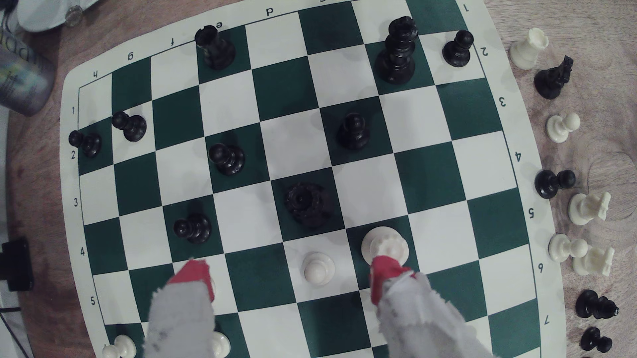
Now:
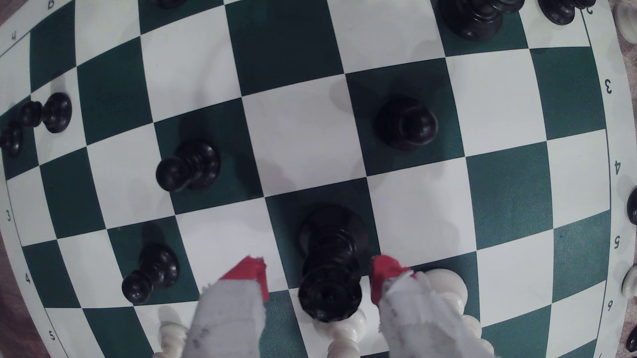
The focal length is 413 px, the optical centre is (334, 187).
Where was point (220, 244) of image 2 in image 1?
[241, 211]
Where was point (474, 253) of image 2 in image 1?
[406, 216]
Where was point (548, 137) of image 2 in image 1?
[453, 138]
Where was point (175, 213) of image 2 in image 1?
[213, 192]
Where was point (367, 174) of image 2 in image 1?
[332, 165]
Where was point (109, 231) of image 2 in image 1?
[164, 207]
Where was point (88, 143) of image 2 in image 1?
[156, 149]
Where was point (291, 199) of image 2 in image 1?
[286, 181]
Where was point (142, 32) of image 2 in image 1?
[200, 82]
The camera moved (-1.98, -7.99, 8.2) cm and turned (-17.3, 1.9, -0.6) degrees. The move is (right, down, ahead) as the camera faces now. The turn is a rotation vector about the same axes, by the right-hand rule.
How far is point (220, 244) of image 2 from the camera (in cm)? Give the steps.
Match in image 1: (241, 211)
Lens distortion: small
Without the rotation = (241, 211) rotated by (17.3, -1.9, 0.6) degrees = (224, 83)
Shift in y = 83 − 244 = -161 px
Pixels from centre = 83 − 187 = -104 px
Depth = (focal length × move down − pixels from centre × move ahead) / shift = (413 × (-7.99) − (-104) × 8.2) / (-161) = (-3299.87 − (-852.8)) / (-161) = -2447.07 / (-161) = 15.2 cm
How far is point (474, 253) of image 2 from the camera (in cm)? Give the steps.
Match in image 1: (406, 216)
Lens distortion: too large to triangulate
Estimated depth ≈ 15.1 cm
